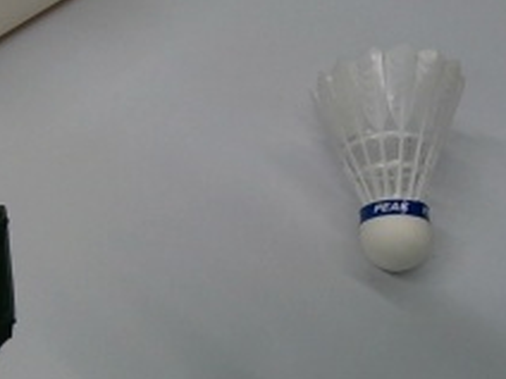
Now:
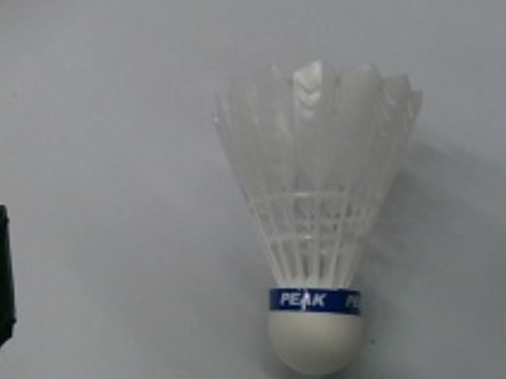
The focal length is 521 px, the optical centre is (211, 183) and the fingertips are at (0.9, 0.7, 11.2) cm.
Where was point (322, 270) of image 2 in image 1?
[403, 188]
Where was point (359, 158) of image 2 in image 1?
[430, 111]
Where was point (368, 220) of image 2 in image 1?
[434, 160]
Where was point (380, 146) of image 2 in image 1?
[443, 106]
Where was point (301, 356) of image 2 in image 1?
[387, 252]
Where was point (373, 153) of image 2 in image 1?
[439, 109]
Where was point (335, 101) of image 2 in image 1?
[414, 70]
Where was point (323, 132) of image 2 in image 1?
[406, 90]
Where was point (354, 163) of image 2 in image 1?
[426, 114]
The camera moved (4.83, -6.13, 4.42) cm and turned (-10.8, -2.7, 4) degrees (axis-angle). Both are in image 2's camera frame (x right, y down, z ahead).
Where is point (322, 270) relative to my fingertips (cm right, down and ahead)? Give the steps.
Match in image 1: (403, 188)
Lens distortion: small
Without the rotation = (403, 188) rotated by (10.8, 2.7, -4) degrees = (432, 73)
Disparity in y = 73 − 270 = -197 px
Pixels from centre = 73 − 183 = -110 px
Depth = (focal length × move down − pixels from centre × move ahead) / disparity = (521 × (-6.13) − (-110) × 4.42) / (-197) = (-3193.73 − (-486.2)) / (-197) = -2707.53 / (-197) = 13.7 cm
Right of the camera = (x − centre x) × depth / focal length = (322 − 211) × 13.7 / 521 = 2.9 cm
Down from the camera = (y − centre y) × depth / focal length = (270 − 183) × 13.7 / 521 = 2.3 cm
Offset = (right, down, depth) − fingertips = (2.9, 2.3, 13.7) − (0.9, 0.7, 11.2) = (2.0, 1.6, 2.5) cm
Between the fingers? no
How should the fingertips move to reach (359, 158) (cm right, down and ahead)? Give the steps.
Match in image 1: (430, 111)
Lens distortion: small
Without the rotation = (430, 111) rotated by (10.8, 2.7, -4) degrees = (462, -13)
Disparity in y = -13 − 158 = -171 px
Pixels from centre = -13 − 183 = -196 px
Depth = (focal length × move down − pixels from centre × move ahead) / disparity = (521 × (-6.13) − (-196) × 4.42) / (-171) = (-3193.73 − (-866.32)) / (-171) = -2327.41 / (-171) = 13.6 cm
Right of the camera = (x − centre x) × depth / focal length = (359 − 211) × 13.6 / 521 = 3.9 cm
Down from the camera = (y − centre y) × depth / focal length = (158 − 183) × 13.6 / 521 = -0.7 cm
Offset = (right, down, depth) − fingertips = (3.9, -0.7, 13.6) − (0.9, 0.7, 11.2) = (3.0, -1.4, 2.4) cm
Between the fingers? no
